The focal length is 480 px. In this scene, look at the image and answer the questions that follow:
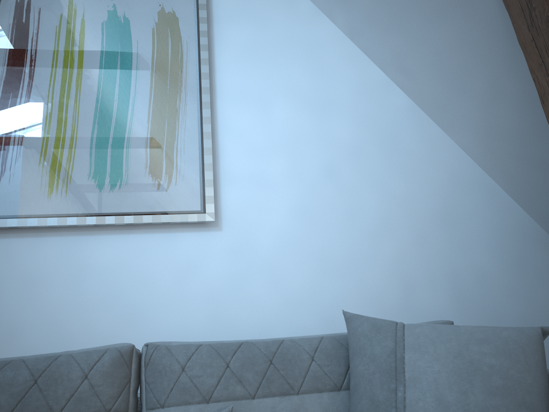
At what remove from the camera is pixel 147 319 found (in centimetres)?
186

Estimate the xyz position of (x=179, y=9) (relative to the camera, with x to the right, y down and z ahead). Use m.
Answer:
(-0.44, -0.91, 2.21)

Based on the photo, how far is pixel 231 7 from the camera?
230cm

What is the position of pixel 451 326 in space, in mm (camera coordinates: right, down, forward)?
(446, 304, 1200)

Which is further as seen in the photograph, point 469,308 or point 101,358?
point 469,308

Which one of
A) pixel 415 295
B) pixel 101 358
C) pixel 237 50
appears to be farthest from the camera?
pixel 237 50

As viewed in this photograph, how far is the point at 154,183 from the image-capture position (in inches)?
77.7

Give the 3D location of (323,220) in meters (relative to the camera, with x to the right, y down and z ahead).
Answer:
(0.21, 0.06, 2.10)

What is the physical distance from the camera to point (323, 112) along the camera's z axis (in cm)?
223

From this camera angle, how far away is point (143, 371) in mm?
1274

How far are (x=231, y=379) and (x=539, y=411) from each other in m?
0.72

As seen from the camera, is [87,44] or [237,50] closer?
[87,44]

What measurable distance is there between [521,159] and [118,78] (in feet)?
5.89

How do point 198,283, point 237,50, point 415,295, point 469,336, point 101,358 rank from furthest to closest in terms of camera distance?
point 237,50
point 415,295
point 198,283
point 101,358
point 469,336

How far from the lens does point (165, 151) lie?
79.5 inches

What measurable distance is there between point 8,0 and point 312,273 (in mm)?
1778

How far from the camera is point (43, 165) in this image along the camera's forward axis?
1917 millimetres

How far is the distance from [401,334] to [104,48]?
5.68 ft

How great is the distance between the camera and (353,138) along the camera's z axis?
7.31 ft

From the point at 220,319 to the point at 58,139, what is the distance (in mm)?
994

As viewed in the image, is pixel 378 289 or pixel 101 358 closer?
pixel 101 358

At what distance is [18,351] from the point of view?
1756mm

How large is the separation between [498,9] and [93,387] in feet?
5.80
